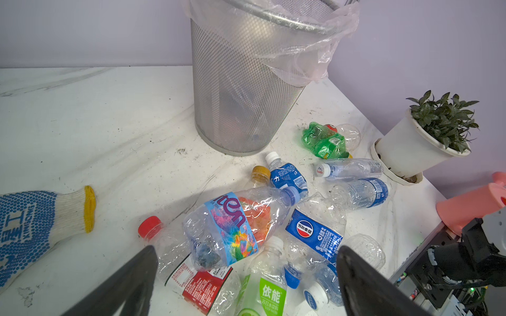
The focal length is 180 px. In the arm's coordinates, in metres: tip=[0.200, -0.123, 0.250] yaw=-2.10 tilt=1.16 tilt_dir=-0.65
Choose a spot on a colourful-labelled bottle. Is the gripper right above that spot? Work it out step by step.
Colourful-labelled bottle: at (262, 295)
Where the gripper would land: (211, 287)
Error right in the picture ≈ 0.070 m
Error up in the picture ≈ -0.007 m
Picture right, in the arm's axes = (cos(yaw), sin(yaw)) = (cos(-2.10), sin(-2.10)) = (-0.505, -0.863)
Picture up, in the arm's axes = (-sin(yaw), cos(yaw)) = (0.863, -0.505)
Move = error right · picture right + error up · picture up = 0.070 · (-0.505, -0.863) + (-0.007) · (0.863, -0.505) = (-0.041, -0.057) m
Target = tip + move = (0.200, -0.123) + (-0.041, -0.057) = (0.159, -0.180) m
Distance to move = √((-0.041)² + (-0.057)²) = 0.070 m
Lined up (within 0.02 m)? 0.070 ≥ 0.02, so no
